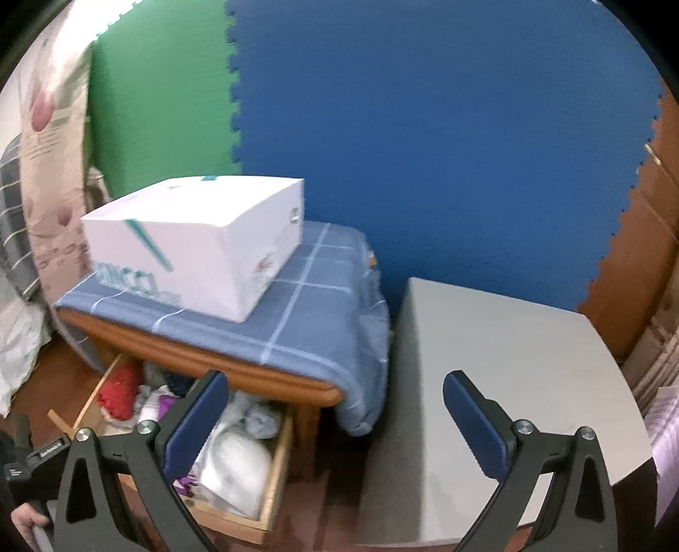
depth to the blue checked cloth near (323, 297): 31.6 centimetres
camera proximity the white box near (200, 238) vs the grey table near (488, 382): the white box
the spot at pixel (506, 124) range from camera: 35.2 centimetres
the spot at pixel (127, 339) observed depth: 23.2 centimetres
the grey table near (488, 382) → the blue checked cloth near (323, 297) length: 22.9 centimetres
